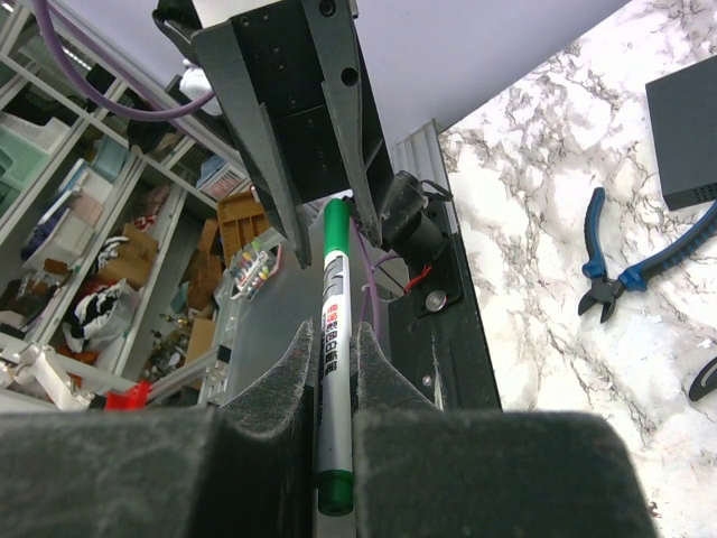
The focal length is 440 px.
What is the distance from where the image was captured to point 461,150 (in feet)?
2.228

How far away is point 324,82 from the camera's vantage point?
7.77 inches

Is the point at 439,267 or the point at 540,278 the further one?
the point at 439,267

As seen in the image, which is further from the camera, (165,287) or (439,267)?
(165,287)

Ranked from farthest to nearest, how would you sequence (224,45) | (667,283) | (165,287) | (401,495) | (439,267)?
(165,287), (439,267), (667,283), (224,45), (401,495)

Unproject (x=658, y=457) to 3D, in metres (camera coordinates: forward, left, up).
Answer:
(0.324, -0.221, -0.138)

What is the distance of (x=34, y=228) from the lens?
6.792 feet

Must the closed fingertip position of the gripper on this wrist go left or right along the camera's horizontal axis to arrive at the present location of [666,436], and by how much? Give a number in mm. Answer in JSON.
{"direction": "right", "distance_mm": 235}

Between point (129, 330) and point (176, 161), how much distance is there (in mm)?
1033

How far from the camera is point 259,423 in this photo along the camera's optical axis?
2.70 inches

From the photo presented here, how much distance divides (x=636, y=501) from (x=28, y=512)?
0.139 feet

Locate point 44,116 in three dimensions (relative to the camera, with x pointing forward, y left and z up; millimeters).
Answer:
(2380, 1744, 857)

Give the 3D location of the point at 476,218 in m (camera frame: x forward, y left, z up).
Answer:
(0.583, -0.152, 0.072)

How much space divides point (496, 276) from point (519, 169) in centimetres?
16.0

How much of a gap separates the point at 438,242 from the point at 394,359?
0.525 feet

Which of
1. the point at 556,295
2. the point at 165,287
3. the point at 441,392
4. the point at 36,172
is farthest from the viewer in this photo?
the point at 165,287

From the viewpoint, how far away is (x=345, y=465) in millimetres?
96

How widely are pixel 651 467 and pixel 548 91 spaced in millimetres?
494

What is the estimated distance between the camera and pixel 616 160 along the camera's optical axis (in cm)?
47.7

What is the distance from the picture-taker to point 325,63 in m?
0.198

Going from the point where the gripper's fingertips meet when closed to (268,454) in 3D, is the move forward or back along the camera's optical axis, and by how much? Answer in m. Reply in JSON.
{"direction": "back", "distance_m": 0.096}

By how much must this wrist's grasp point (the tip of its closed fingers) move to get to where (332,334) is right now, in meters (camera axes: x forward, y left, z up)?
(-0.008, 0.004, -0.001)

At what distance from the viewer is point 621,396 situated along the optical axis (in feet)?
1.183

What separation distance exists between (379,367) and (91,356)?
2.329 meters

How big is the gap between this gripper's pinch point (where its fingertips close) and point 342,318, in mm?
4

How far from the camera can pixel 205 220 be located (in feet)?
9.399

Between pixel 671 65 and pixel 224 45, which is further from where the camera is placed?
pixel 671 65
